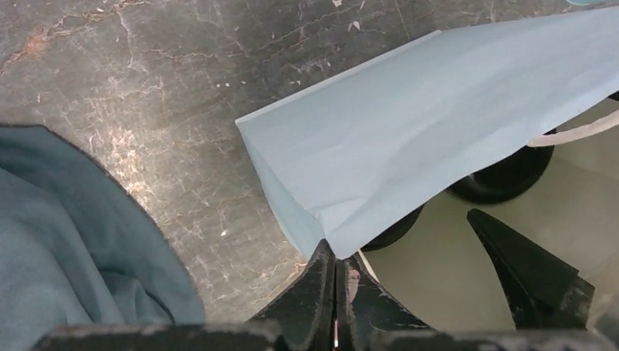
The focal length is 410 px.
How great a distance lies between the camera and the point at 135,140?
0.347 m

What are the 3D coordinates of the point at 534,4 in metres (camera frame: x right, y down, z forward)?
(0.229, -0.174, 0.409)

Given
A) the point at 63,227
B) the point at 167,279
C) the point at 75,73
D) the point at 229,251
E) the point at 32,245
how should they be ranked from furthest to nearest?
the point at 229,251, the point at 167,279, the point at 75,73, the point at 63,227, the point at 32,245

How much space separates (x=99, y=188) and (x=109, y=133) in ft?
0.146

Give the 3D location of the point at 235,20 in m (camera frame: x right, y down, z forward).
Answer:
(-0.059, -0.124, 0.344)

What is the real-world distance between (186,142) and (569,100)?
11.59 inches

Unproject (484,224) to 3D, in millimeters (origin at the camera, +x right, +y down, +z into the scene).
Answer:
(100, 28, 228)

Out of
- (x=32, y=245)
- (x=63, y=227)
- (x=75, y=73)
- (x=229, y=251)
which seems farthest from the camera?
(x=229, y=251)

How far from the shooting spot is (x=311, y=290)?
0.310ft

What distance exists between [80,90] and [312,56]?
18.4 centimetres

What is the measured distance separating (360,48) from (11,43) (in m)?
0.265

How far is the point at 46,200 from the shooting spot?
27.9cm

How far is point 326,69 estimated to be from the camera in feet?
1.222

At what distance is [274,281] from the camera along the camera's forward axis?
16.18 inches

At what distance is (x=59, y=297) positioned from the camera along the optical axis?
25.9 cm

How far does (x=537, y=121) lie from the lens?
0.134 meters

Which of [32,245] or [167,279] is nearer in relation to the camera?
[32,245]

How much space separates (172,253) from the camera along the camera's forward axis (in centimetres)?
37.3

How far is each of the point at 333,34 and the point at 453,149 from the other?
0.835 feet

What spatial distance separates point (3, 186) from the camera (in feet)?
0.882

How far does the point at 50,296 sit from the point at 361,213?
0.220 metres

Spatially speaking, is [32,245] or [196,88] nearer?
[32,245]

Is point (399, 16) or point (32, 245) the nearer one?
point (32, 245)
